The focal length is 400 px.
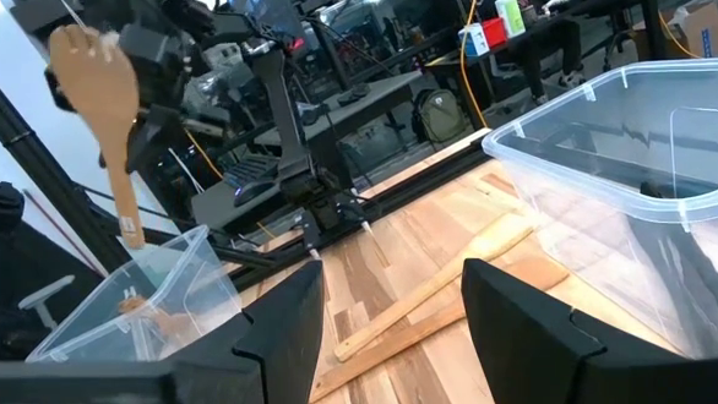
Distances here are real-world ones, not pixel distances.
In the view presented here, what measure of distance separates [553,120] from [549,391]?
1.384 ft

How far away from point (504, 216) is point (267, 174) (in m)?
0.776

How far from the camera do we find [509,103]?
3521 mm

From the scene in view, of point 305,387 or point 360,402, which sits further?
point 360,402

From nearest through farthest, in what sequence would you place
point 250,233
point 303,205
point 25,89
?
point 303,205 < point 250,233 < point 25,89

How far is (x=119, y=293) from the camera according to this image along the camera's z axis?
0.658 meters

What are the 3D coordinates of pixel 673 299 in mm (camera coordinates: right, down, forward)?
(211, 65, 260)

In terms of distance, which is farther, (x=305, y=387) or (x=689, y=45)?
(x=689, y=45)

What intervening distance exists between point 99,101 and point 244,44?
372 mm

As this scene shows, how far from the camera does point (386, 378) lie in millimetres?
395

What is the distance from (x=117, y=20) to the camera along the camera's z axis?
1.437 ft

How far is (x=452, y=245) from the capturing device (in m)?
0.555

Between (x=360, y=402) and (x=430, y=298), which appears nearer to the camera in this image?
(x=360, y=402)

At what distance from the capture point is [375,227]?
725 millimetres

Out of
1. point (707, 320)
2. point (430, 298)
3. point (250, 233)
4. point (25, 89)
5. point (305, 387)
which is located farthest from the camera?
point (25, 89)

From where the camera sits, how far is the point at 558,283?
0.401m

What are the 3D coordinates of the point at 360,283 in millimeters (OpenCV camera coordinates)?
(3, 119, 577)

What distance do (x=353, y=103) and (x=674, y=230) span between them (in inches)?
43.54

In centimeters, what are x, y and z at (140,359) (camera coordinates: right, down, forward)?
(-26.7, 19.2, 47.8)

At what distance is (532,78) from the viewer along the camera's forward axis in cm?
317.9

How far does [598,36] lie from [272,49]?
12.618 ft

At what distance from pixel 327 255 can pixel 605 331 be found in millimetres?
659

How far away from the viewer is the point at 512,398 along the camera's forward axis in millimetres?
79
